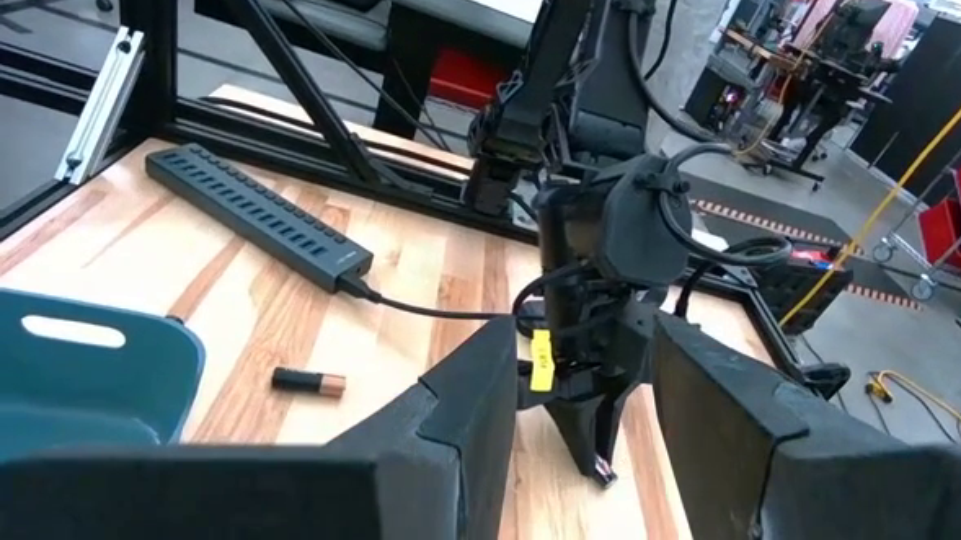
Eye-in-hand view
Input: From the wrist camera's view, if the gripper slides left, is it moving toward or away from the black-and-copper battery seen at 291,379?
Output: toward
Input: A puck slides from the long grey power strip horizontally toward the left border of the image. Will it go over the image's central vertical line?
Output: no
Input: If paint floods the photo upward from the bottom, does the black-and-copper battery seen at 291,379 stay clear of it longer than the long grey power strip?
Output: no
